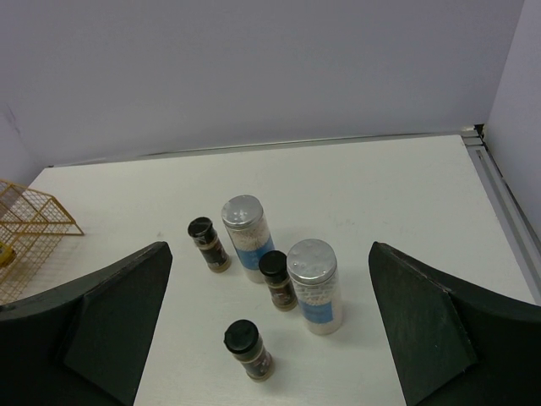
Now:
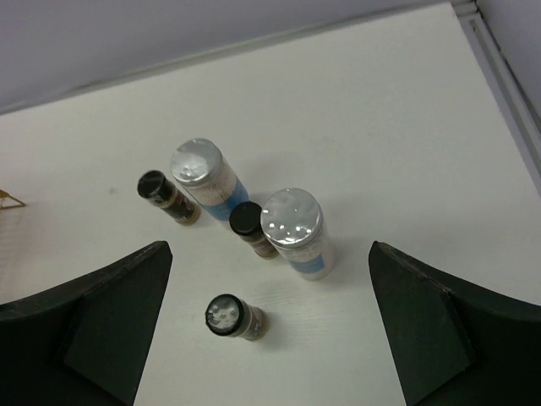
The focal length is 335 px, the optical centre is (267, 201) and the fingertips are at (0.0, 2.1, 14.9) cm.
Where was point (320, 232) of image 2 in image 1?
[333, 276]
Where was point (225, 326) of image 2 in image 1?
[239, 346]
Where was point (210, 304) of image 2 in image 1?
[231, 325]
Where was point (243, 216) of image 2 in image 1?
[271, 260]
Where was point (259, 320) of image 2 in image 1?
[268, 358]
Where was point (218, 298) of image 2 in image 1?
[238, 321]
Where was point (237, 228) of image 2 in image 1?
[265, 270]
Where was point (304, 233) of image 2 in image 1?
[320, 272]
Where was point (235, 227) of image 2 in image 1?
[263, 269]
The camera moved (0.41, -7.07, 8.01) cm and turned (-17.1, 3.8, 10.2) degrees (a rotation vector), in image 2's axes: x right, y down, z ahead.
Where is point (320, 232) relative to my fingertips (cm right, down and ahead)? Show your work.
In image 1: (333, 276)
Lens distortion: small
With the camera's turn undone = (333, 276) rotated by (17.1, -3.8, -10.2) degrees = (312, 164)
Disparity in y = 164 − 232 = -68 px
Pixels from centre = 164 − 201 = -37 px
Depth = (focal length × move down − pixels from centre × move ahead) ÷ disparity = (335 × (-7.07) − (-37) × 8.01) ÷ (-68) = (-2368.45 − (-296.37)) ÷ (-68) = -2072.08 ÷ (-68) = 30.5 cm
Right of the camera = (x − centre x) × depth ÷ focal length = (320 − 267) × 30.5 ÷ 335 = 4.8 cm
Down from the camera = (y − centre y) × depth ÷ focal length = (232 − 201) × 30.5 ÷ 335 = 2.8 cm
Offset = (right, down, depth) − fingertips = (4.8, 2.8, 30.5) − (0.0, 2.1, 14.9) = (4.8, 0.7, 15.6) cm
Is that point where the fingertips would close? no
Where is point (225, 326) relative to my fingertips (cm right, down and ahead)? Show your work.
In image 1: (239, 346)
Lens distortion: small
With the camera's turn undone = (239, 346) rotated by (17.1, -3.8, -10.2) degrees = (235, 243)
Disparity in y = 243 − 326 = -83 px
Pixels from centre = 243 − 201 = 42 px
Depth = (focal length × move down − pixels from centre × move ahead) ÷ disparity = (335 × (-7.07) − 42 × 8.01) ÷ (-83) = (-2368.45 − 336.42) ÷ (-83) = -2704.87 ÷ (-83) = 32.6 cm
Right of the camera = (x − centre x) × depth ÷ focal length = (225 − 267) × 32.6 ÷ 335 = -4.1 cm
Down from the camera = (y − centre y) × depth ÷ focal length = (326 − 201) × 32.6 ÷ 335 = 12.2 cm
Offset = (right, down, depth) − fingertips = (-4.1, 12.2, 32.6) − (0.0, 2.1, 14.9) = (-4.1, 10.1, 17.7) cm
Is that point where the fingertips would close? no
